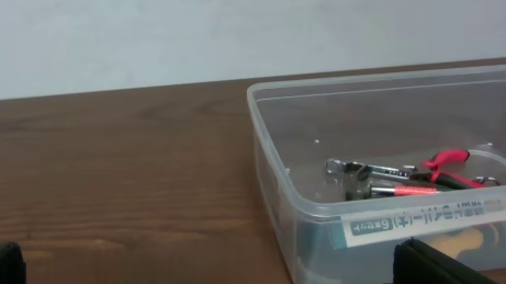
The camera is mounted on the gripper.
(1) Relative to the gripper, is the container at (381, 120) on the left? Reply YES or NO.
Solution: NO.
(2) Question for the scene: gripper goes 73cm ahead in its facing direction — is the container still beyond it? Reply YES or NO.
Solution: NO.
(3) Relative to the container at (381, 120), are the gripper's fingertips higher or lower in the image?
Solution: Lower.
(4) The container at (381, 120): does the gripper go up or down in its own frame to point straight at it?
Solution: Down.
